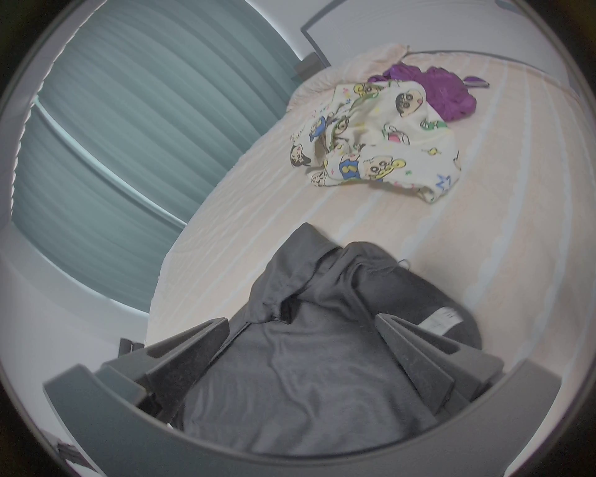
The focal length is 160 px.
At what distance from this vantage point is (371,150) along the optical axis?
7.23 inches

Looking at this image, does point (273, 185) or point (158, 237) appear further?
point (158, 237)

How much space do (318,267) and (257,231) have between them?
208 millimetres

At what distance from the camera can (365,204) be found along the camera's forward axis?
203 mm

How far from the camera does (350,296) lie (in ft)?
0.485

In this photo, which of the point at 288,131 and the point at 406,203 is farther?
the point at 288,131

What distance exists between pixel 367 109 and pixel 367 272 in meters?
0.232

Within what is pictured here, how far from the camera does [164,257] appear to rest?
139.9 centimetres

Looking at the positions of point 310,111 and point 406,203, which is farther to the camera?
point 310,111

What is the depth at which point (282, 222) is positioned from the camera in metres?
0.297

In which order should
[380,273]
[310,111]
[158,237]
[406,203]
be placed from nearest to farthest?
1. [380,273]
2. [406,203]
3. [310,111]
4. [158,237]

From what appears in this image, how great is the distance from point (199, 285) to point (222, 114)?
1.296 meters

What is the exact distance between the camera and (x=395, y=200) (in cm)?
17.8

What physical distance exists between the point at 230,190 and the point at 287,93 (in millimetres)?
1141

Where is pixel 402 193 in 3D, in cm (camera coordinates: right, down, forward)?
(13.2, -5.7, 17.6)

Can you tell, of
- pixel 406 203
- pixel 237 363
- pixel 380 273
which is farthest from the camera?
pixel 237 363

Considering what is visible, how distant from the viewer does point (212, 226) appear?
57.1 cm

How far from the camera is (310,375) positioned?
0.429 feet

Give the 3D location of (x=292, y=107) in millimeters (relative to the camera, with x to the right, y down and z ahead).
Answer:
(-33, -870, 883)

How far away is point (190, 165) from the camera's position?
1.108 metres

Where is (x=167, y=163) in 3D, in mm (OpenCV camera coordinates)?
(-1052, -611, 1006)

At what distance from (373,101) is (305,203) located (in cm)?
19.8

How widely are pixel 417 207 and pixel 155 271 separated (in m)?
2.194
